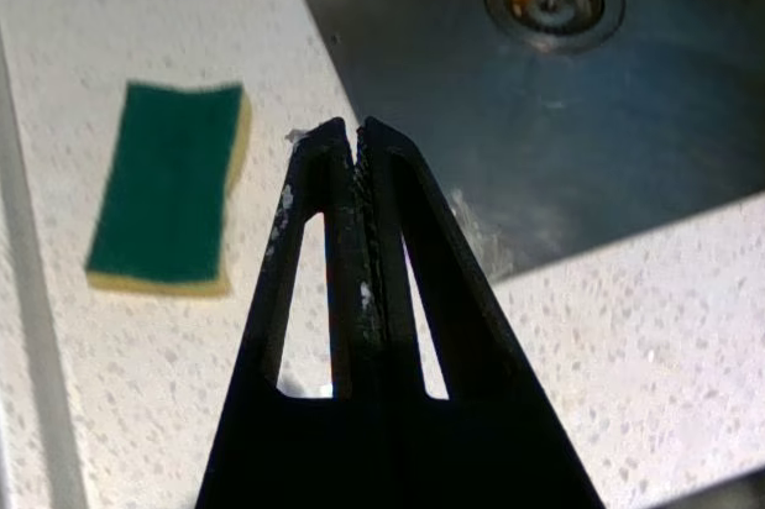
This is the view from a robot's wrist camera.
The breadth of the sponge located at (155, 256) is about 5.4 centimeters.
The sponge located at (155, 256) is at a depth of 34.4 centimeters.
